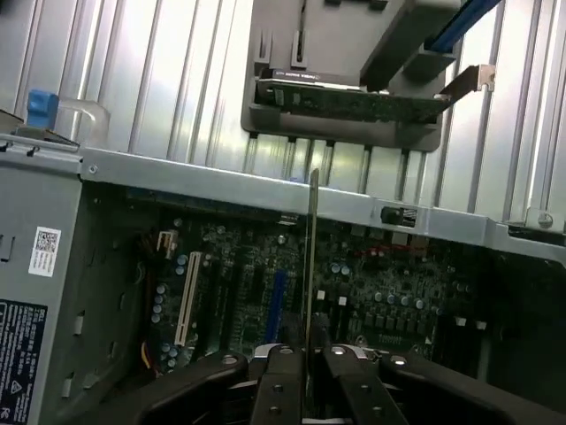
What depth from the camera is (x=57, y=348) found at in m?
0.19

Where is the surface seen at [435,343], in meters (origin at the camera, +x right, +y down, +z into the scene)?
(0.152, 0.125, 0.341)

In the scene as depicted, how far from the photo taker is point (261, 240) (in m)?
0.34

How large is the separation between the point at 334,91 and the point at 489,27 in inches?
9.07

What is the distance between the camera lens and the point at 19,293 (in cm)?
18.5

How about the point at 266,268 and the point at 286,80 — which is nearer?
the point at 286,80

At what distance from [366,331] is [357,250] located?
8.0 cm

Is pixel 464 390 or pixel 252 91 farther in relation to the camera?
pixel 252 91

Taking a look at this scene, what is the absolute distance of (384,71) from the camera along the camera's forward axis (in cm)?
32.3

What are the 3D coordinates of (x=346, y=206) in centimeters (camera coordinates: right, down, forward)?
(3.5, -0.5, 19.0)

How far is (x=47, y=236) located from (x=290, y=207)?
13.3cm

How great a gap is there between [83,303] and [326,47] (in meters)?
0.32

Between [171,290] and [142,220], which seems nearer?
[142,220]

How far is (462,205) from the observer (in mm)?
364

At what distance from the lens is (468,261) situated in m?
0.35

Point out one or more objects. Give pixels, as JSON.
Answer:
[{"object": "ram", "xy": [310, 247]}]

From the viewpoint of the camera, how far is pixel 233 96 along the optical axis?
1.161 feet

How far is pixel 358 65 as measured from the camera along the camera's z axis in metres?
0.35
